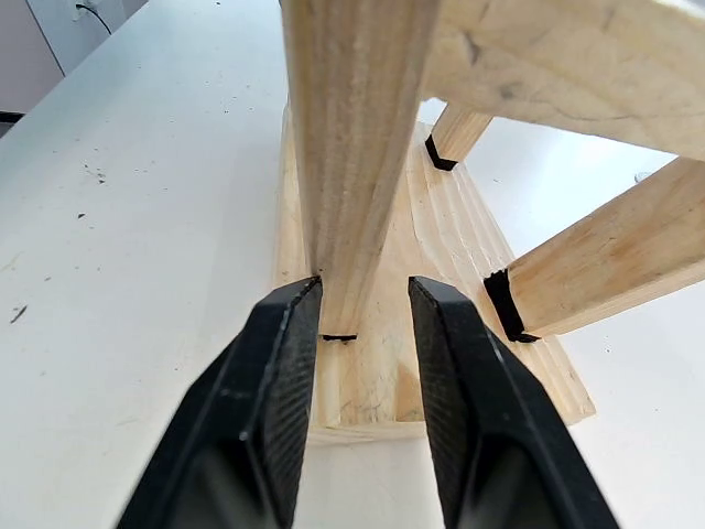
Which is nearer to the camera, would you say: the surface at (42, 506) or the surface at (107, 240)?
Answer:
The surface at (42, 506)
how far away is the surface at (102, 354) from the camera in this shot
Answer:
~143 mm
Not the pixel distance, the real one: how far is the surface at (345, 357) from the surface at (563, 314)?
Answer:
~93 mm
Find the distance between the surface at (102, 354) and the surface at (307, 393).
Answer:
~118 mm
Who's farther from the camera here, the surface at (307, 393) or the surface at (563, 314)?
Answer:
The surface at (563, 314)
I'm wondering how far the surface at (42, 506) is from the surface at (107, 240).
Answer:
~121 mm
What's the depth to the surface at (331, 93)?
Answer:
~57 mm
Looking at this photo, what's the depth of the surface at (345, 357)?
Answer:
~130 mm
